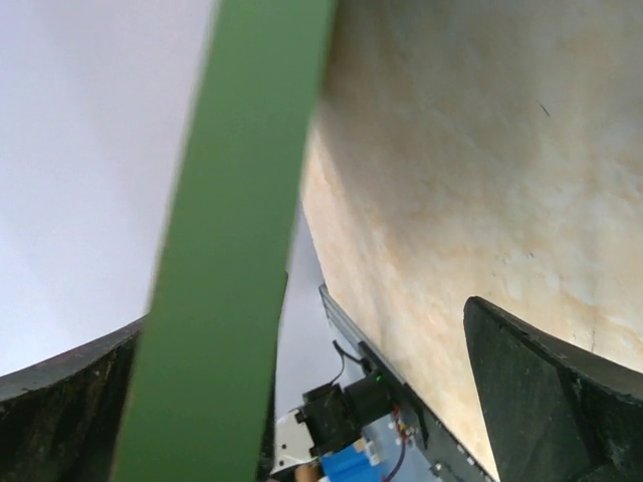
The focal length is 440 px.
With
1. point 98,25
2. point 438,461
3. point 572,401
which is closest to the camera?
point 572,401

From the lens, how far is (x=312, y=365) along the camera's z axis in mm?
955

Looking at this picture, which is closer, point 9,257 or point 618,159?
point 618,159

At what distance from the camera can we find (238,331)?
0.081 m

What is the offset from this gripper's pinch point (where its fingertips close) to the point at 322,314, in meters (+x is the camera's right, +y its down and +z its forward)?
(-0.002, 0.137, 0.787)

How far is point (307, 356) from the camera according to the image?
37.24 inches

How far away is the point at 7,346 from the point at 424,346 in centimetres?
70.0

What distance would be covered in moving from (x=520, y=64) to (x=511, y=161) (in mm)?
52

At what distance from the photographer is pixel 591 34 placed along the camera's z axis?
0.166m

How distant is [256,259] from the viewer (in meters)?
0.083

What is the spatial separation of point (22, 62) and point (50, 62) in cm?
3.5

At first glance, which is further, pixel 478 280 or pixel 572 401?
pixel 478 280

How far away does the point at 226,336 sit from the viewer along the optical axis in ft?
0.266

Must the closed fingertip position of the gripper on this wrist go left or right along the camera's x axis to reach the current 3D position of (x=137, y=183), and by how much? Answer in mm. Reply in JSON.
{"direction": "left", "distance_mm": 312}

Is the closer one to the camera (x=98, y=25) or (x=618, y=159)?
(x=618, y=159)

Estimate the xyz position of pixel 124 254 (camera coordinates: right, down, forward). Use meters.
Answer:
(-0.340, 0.024, 0.768)

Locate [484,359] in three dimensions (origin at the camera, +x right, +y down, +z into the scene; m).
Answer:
(0.048, 0.035, 0.125)

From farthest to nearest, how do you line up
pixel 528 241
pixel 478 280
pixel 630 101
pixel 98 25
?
pixel 98 25 > pixel 478 280 > pixel 528 241 > pixel 630 101

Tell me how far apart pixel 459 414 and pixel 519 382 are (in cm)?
38.4

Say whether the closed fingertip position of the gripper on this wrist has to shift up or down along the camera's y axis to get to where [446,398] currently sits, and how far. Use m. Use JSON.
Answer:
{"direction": "down", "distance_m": 0.147}

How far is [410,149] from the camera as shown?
0.337 m

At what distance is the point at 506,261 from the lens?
0.888ft

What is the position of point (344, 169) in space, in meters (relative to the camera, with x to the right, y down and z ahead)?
(0.027, -0.083, 0.501)

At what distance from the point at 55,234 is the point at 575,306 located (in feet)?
2.488

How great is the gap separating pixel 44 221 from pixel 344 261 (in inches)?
19.11

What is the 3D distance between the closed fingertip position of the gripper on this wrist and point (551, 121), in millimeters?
140

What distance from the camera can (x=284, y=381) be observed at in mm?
942
